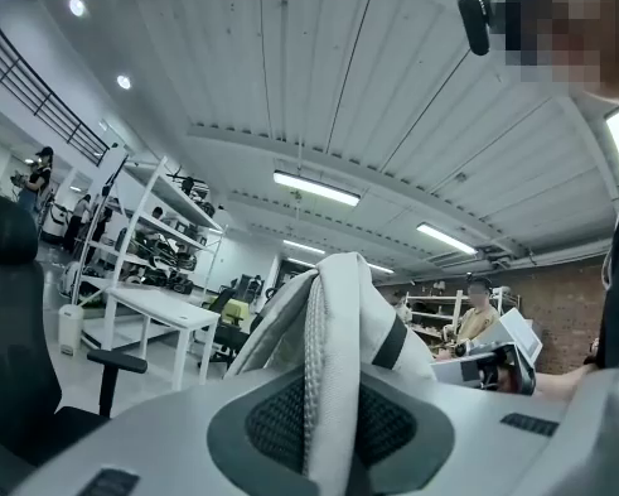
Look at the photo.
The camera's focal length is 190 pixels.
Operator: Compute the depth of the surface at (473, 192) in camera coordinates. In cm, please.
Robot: 200 cm.
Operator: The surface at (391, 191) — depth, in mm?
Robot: It's 2356 mm away.
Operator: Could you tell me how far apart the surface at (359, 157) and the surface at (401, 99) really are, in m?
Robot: Somewhere around 0.93 m.
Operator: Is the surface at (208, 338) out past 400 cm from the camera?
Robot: no
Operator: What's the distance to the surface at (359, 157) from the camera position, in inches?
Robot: 89 in.
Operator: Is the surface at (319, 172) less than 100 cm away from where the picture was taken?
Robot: no
